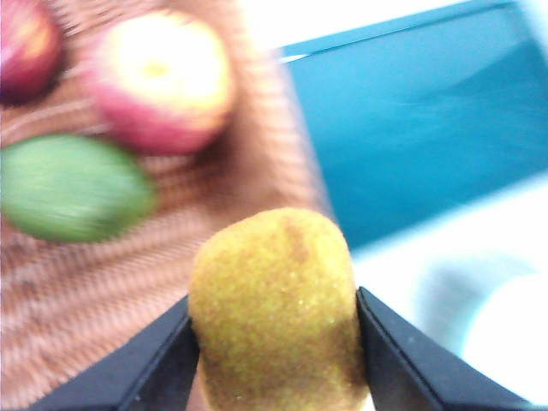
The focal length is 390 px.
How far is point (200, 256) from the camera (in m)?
0.104
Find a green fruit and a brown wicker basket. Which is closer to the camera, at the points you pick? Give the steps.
Green fruit: at (73, 187), depth ≈ 19.5 cm
Brown wicker basket: at (77, 300), depth ≈ 23.1 cm
Depths: 19.5 < 23.1
Closer: green fruit
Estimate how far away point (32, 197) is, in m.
0.194
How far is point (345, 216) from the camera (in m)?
0.271
